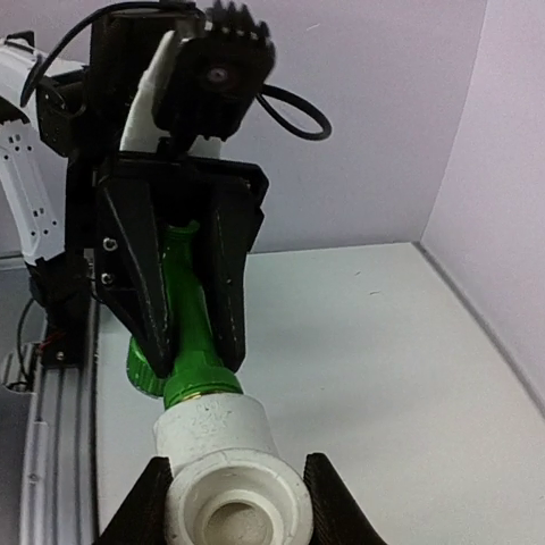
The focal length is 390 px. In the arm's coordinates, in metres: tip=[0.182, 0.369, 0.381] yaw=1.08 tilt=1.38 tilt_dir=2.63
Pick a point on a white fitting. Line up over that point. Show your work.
White fitting: at (233, 494)
Going straight down, the gripper lands at: (247, 469)
Error right in the picture ≈ -0.004 m
Error up in the picture ≈ -0.010 m
Picture right, in the arm's axes = (cos(yaw), sin(yaw)) = (cos(1.08), sin(1.08)) = (0.471, 0.882)
Picture up, in the arm's axes = (-sin(yaw), cos(yaw)) = (-0.882, 0.471)
Move = error right × picture right + error up × picture up = -0.004 × (0.471, 0.882) + (-0.010) × (-0.882, 0.471) = (0.007, -0.008) m
Goal = tip + move = (0.182, 0.369) + (0.007, -0.008) = (0.189, 0.361) m
Distance to move = √(0.007² + (-0.008)²) = 0.011 m
Lined up to begin with (within 0.02 m)? 0.011 < 0.02, so yes
